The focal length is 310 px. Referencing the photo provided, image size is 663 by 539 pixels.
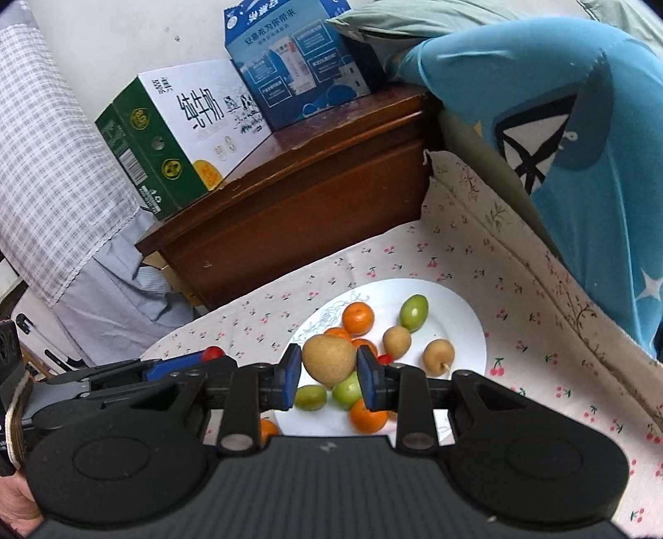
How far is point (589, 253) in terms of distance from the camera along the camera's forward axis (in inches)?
5.07

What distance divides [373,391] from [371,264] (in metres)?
0.30

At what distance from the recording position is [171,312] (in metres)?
0.69

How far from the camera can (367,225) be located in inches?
16.93

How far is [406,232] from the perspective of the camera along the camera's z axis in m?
0.40

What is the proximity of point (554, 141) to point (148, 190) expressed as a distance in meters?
0.47

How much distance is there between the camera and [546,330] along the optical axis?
8.30 inches

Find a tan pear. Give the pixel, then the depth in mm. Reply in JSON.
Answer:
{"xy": [328, 360], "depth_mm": 140}

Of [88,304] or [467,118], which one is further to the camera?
[88,304]

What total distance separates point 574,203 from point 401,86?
369 millimetres

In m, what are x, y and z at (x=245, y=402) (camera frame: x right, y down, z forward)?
(-0.021, 0.031, 0.072)

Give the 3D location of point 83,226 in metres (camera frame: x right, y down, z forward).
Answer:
(-0.547, -0.119, 0.522)

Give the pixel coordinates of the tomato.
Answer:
(214,353)

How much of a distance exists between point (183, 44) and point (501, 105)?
79.1 centimetres

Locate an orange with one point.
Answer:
[268,429]

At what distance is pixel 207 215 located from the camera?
0.40 meters

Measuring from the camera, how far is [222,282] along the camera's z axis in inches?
19.51

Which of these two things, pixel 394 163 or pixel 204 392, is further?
pixel 394 163

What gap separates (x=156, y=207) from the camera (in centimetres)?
40.0

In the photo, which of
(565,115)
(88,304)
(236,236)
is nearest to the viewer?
(565,115)
